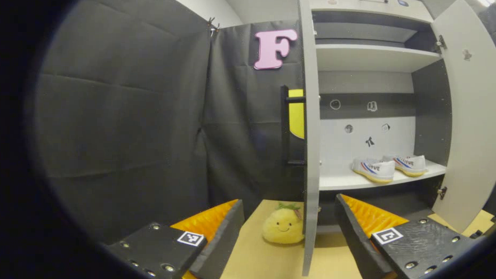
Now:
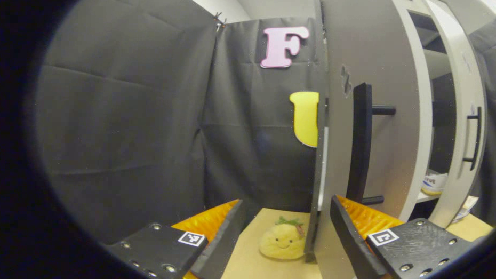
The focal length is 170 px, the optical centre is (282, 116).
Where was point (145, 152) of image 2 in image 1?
[152, 151]
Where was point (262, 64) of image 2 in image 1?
[255, 66]
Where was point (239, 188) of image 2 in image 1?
[240, 181]
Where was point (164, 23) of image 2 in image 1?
[162, 31]
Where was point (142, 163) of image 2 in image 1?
[150, 161]
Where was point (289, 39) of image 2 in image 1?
[279, 42]
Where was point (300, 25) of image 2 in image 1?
[288, 28]
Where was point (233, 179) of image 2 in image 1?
[234, 173]
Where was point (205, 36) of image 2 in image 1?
[200, 41]
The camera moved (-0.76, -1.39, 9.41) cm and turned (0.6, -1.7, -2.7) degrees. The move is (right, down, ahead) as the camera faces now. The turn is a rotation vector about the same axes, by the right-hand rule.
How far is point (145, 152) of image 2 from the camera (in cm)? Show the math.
In image 1: (152, 151)
Lens distortion: too large to triangulate
Depth ≈ 57.3 cm
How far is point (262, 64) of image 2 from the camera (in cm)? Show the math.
In image 1: (255, 66)
Lens distortion: too large to triangulate
Depth ≈ 105.6 cm
